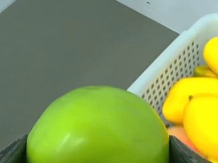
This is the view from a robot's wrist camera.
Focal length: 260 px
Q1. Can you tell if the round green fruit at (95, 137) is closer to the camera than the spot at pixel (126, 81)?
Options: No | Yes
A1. Yes

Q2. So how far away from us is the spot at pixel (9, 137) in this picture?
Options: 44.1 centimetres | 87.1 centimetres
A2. 44.1 centimetres

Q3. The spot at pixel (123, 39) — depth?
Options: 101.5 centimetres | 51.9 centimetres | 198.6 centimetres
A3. 51.9 centimetres

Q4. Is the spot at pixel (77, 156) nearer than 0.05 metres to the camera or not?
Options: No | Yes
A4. No

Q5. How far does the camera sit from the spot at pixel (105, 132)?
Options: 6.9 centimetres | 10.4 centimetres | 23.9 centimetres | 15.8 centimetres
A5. 10.4 centimetres

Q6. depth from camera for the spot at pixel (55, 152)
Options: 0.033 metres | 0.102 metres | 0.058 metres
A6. 0.102 metres

